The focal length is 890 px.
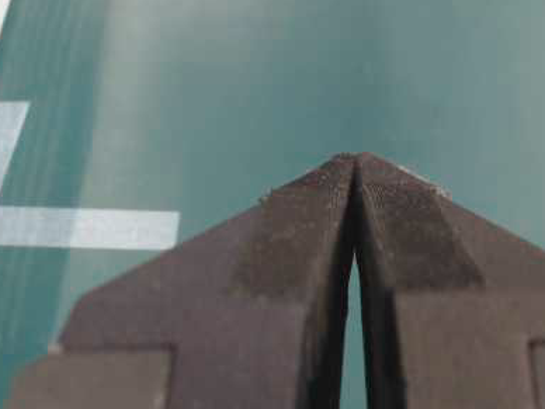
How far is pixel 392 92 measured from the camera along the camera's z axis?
1.224ft

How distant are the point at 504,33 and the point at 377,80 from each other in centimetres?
6.8

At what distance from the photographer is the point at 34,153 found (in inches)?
13.91

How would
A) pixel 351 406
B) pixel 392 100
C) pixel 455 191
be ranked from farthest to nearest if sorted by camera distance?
pixel 392 100
pixel 455 191
pixel 351 406

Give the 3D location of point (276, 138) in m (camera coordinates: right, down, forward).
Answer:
(0.001, -0.026, 0.357)

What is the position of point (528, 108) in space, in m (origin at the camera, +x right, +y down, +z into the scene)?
(0.107, -0.040, 0.366)

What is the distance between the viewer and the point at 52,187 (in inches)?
13.49

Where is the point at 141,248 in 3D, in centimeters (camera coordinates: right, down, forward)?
(-4.7, 1.5, 32.5)

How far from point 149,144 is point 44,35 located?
84 mm

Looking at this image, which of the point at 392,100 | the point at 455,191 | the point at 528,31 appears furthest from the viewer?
the point at 528,31

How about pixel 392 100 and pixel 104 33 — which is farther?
pixel 104 33

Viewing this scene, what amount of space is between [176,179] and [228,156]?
22 mm

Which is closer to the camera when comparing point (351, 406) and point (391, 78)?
point (351, 406)

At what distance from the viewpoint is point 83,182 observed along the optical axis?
344 millimetres

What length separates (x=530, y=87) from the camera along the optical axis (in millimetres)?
373

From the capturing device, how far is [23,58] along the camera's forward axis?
388 millimetres

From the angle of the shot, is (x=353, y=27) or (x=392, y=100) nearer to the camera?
(x=392, y=100)

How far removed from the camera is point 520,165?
0.346 meters

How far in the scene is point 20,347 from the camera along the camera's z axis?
30.0 centimetres

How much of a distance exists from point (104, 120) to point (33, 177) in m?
0.038

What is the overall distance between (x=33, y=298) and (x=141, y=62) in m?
0.122

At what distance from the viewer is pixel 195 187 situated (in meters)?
0.342

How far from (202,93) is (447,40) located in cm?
11.2
